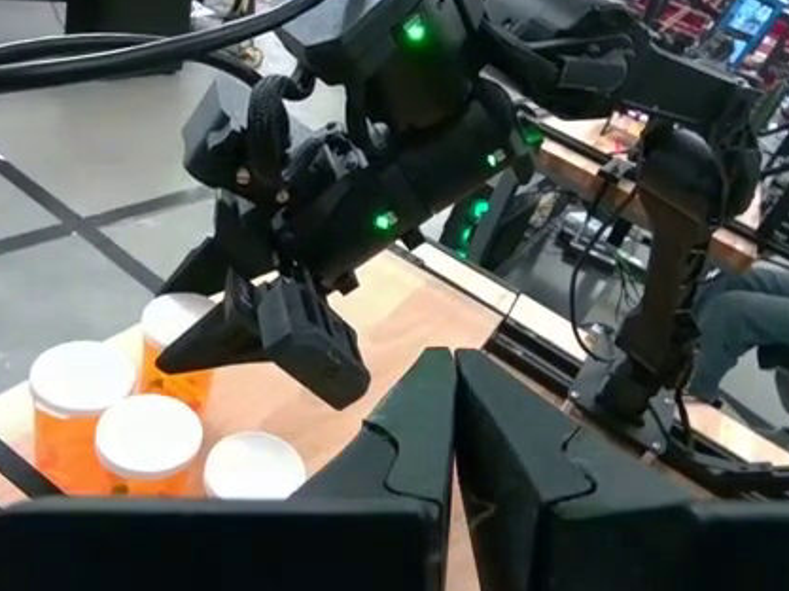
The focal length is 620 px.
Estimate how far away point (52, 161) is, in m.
2.457
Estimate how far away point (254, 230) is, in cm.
32.6
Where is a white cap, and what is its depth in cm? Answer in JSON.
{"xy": [148, 429], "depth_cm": 27.9}
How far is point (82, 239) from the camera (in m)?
2.114
